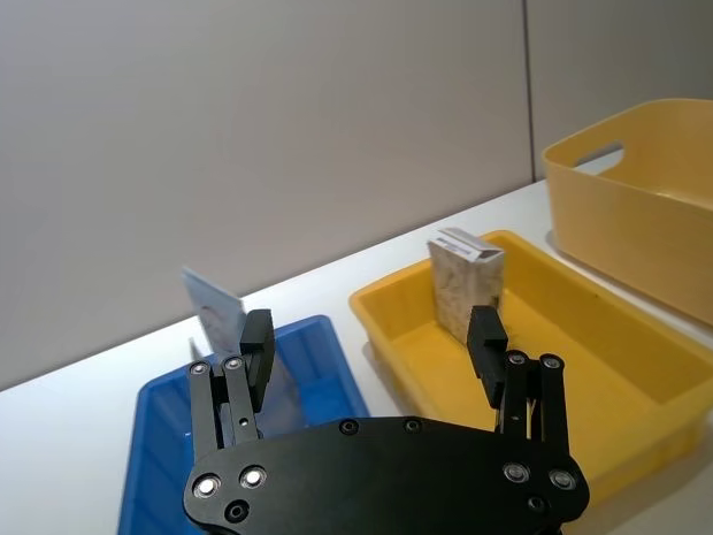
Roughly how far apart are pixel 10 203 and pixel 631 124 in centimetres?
66.7

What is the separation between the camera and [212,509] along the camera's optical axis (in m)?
0.102

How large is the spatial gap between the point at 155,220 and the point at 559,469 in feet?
1.643

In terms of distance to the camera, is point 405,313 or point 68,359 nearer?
point 405,313

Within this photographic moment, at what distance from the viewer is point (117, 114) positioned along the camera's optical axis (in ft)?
1.478

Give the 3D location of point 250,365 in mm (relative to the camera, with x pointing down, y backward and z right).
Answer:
(34, -157, -37)

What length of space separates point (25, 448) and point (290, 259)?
1.142 feet

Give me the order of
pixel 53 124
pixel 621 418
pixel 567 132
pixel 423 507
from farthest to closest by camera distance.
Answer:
pixel 567 132 → pixel 53 124 → pixel 621 418 → pixel 423 507

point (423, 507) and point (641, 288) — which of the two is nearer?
point (423, 507)

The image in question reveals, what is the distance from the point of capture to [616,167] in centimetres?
53.7

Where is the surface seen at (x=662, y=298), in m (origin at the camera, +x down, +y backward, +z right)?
(0.028, -0.399, 0.272)

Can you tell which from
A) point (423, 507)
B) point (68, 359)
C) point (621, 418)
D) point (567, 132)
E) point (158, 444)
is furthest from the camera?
point (567, 132)

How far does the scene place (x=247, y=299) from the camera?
59.2 centimetres

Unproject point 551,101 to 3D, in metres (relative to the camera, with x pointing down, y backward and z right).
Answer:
(-0.239, -0.651, 0.282)

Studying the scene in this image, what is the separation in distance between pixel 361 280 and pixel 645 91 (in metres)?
0.540

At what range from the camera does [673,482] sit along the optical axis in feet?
0.968

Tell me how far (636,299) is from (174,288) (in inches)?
19.98

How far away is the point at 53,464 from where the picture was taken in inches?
16.83

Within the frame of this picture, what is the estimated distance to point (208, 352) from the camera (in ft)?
1.723

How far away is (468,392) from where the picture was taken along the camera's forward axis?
387 mm

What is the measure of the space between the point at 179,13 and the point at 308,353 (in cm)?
35.0

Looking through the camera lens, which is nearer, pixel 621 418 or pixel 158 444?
pixel 621 418

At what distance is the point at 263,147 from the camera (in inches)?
20.72
